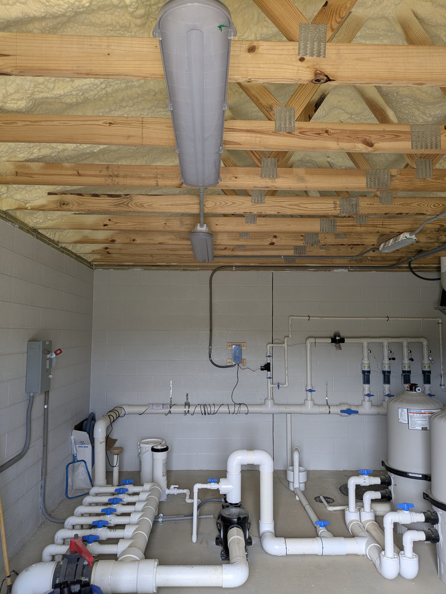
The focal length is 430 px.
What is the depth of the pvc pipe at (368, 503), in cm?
395.9
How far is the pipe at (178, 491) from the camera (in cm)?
464.8
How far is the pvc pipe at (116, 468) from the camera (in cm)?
501.2
